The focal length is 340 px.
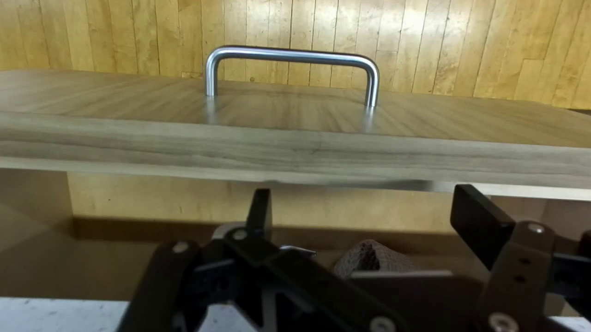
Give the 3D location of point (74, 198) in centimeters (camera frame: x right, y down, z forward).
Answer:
(-17.8, 2.6, 27.0)

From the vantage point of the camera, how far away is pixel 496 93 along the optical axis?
0.994m

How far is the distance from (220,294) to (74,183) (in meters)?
0.214

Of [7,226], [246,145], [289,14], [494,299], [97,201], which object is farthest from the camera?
[289,14]

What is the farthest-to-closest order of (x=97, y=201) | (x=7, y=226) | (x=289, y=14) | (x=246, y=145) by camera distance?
(x=289, y=14) > (x=97, y=201) > (x=7, y=226) > (x=246, y=145)

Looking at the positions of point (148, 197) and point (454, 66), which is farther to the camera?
point (454, 66)

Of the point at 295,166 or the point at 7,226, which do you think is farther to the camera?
the point at 7,226

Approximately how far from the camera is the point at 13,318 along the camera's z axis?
0.478 feet

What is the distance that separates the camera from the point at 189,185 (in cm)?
27.2

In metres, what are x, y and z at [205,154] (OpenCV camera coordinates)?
(-0.039, -0.005, 0.143)

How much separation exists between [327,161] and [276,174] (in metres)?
0.022

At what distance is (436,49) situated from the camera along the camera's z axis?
939 millimetres

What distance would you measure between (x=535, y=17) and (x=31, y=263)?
3.822ft

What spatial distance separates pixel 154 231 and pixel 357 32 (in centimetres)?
80.9

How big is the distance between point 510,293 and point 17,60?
1190mm

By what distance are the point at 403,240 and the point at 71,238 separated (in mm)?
269

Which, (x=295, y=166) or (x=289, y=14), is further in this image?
(x=289, y=14)

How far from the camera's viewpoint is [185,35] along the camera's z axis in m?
0.898

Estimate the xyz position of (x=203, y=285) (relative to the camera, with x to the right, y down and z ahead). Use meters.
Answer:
(-0.031, 0.039, 0.111)

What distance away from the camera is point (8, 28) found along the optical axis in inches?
34.66

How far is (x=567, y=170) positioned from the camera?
148mm

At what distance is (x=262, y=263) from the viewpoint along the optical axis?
0.313 feet

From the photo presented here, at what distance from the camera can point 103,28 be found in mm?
885
